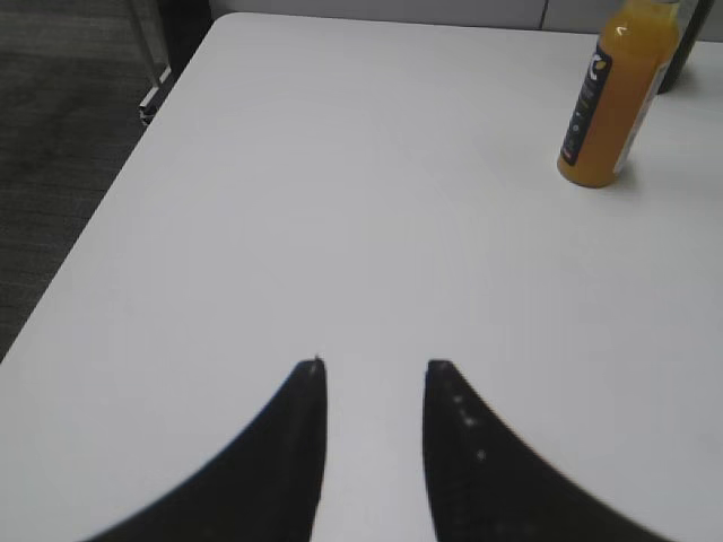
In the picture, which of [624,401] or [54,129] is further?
[54,129]

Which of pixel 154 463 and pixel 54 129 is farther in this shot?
pixel 54 129

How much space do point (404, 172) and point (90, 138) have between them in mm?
1201

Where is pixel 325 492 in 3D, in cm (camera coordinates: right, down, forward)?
(-2.0, 12.4, 28.9)

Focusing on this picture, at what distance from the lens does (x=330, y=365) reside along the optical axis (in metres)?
0.337

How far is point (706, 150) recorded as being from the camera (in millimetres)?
445

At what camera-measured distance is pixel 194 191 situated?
0.441 m

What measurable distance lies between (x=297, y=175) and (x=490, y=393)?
0.759ft

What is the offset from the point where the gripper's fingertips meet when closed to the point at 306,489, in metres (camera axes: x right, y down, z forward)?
(-0.012, 0.007, -0.026)

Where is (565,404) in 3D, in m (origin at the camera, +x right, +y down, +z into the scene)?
(0.113, 0.085, 0.314)

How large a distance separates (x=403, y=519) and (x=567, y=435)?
100 mm

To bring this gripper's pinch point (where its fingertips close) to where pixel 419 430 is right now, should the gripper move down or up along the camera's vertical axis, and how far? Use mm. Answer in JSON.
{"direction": "down", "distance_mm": 65}

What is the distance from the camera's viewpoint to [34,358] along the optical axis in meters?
0.349

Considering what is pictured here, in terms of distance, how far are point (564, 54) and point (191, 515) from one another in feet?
1.874

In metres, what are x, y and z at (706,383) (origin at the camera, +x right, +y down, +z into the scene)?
(0.194, 0.073, 0.318)

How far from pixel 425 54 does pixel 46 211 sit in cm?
101.9

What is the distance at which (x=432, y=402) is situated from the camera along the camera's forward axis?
10.5cm

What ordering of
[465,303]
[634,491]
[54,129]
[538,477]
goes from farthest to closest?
[54,129], [465,303], [634,491], [538,477]

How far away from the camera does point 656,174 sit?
430 millimetres

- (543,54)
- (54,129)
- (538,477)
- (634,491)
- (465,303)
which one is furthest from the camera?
(54,129)

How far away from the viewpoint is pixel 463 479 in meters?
0.080

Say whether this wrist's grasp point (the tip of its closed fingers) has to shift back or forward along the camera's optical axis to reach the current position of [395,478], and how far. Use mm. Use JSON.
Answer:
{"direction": "forward", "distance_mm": 172}

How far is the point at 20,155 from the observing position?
1.359 metres

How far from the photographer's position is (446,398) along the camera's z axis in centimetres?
9.9

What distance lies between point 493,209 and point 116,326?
10.79 inches

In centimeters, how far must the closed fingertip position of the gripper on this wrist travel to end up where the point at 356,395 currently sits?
20.9
